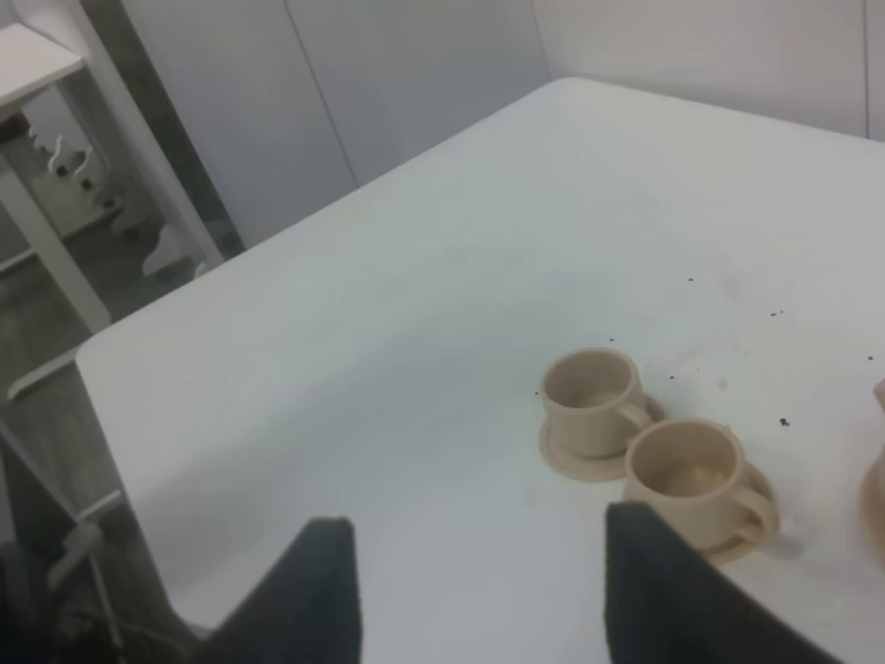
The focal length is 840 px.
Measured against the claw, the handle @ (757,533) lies right.
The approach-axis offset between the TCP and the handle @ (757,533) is 22 centimeters.
